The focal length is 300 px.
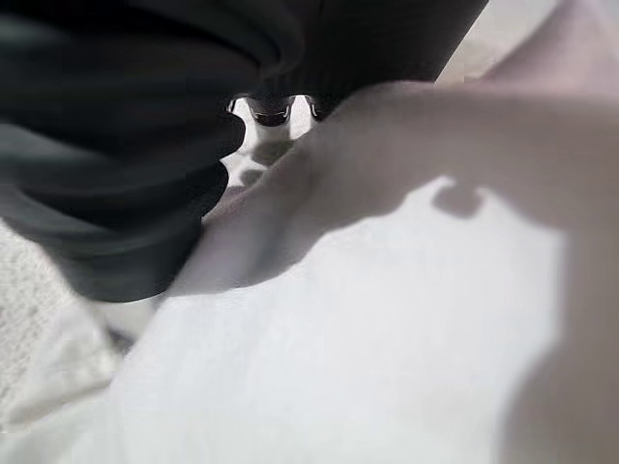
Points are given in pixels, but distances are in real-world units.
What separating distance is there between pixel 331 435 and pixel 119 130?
0.249ft

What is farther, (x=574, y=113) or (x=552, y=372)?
(x=574, y=113)

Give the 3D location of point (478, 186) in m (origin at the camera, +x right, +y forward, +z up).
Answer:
(0.057, 0.096, 0.019)

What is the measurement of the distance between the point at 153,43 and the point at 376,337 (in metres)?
0.08

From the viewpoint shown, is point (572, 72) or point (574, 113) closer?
point (574, 113)

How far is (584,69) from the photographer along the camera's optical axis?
0.15 m

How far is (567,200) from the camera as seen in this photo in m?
0.09

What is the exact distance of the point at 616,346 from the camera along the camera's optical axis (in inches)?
2.64

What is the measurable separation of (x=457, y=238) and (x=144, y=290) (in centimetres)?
8.4

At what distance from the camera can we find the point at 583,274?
0.08 m

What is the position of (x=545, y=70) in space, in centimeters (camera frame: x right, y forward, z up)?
(12.9, 15.7, 9.1)

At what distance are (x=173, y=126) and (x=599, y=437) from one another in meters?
0.11

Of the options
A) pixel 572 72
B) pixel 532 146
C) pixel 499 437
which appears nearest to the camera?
pixel 499 437

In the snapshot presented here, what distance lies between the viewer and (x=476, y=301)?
0.08 metres

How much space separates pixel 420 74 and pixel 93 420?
117mm

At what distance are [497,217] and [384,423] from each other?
0.07 meters

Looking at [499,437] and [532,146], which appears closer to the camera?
[499,437]

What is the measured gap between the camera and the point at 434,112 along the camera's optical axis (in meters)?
0.09

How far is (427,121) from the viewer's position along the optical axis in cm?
9.4

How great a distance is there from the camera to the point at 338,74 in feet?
0.23

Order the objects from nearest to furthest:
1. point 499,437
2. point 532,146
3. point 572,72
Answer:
point 499,437 → point 532,146 → point 572,72

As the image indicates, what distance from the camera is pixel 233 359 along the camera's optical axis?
0.254 feet

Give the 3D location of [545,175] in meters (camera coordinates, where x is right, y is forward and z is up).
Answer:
(0.074, 0.091, 0.021)
